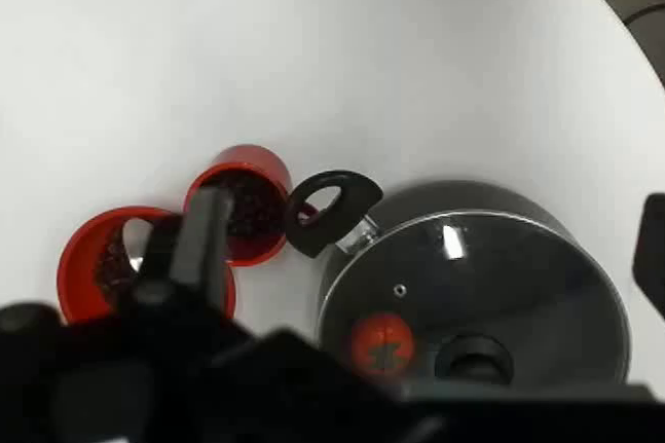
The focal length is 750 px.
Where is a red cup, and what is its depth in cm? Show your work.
Position in the image: (247, 169)
Edges: (213, 159), (283, 245)
Apparent size = sqrt((283 - 213)^2 + (245 - 159)^2) = 111 px
Real size: about 9.6 cm
Depth = focal length * real size / apparent size = 750 * 9.6 / 111 = 64.9 cm
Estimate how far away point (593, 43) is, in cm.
64.5
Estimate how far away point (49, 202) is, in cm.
72.6
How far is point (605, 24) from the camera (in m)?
0.640
